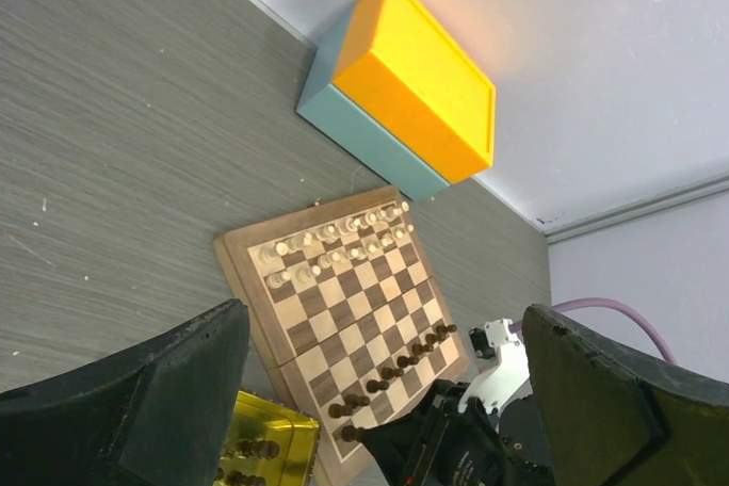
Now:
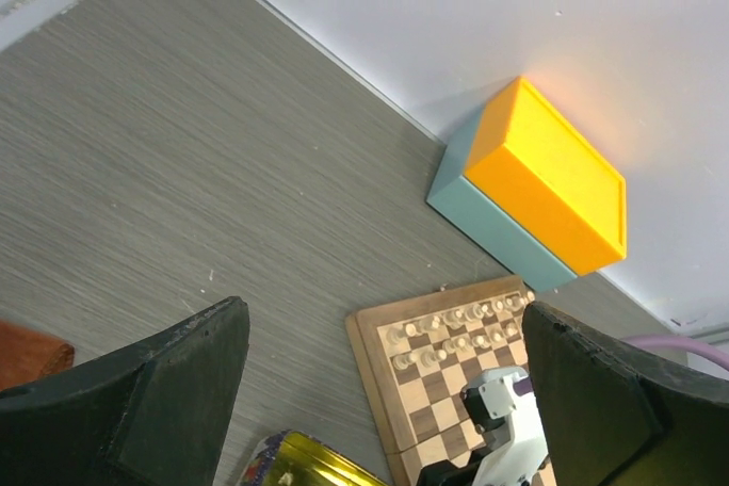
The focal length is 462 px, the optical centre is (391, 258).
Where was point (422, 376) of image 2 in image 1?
[298, 292]
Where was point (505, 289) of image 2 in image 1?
[381, 200]
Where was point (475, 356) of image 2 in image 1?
[352, 268]
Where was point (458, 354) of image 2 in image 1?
[335, 267]
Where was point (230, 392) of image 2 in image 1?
on the gripper
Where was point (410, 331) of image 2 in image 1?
[282, 250]
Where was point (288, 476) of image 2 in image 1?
hidden
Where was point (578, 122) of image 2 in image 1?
[450, 25]
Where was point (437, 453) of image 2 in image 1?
[316, 362]
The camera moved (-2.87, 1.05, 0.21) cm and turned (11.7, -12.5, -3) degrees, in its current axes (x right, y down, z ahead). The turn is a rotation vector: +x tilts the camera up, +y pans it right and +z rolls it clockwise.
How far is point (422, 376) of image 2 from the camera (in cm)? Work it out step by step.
In image 1: (298, 292)
Lens distortion: small
Without the rotation = (298, 292) rotated by (-11.7, 12.5, 3) degrees = (395, 386)
Disparity in x = 395 - 422 = -27 px
Pixels from centre = 395 - 391 = 4 px
Depth = (focal length * move right - pixels from centre * move ahead) / disparity = (462 * (-2.87) - 4 * 0.21) / (-27) = (-1325.94 - 0.84) / (-27) = -1326.78 / (-27) = 49.1 cm
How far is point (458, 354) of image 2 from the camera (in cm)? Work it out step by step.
In image 1: (335, 267)
Lens distortion: small
Without the rotation = (335, 267) rotated by (-11.7, 12.5, 3) degrees = (433, 363)
Disparity in x = 433 - 458 = -25 px
Pixels from centre = 433 - 391 = 42 px
Depth = (focal length * move right - pixels from centre * move ahead) / disparity = (462 * (-2.87) - 42 * 0.21) / (-25) = (-1325.94 - 8.82) / (-25) = -1334.76 / (-25) = 53.4 cm
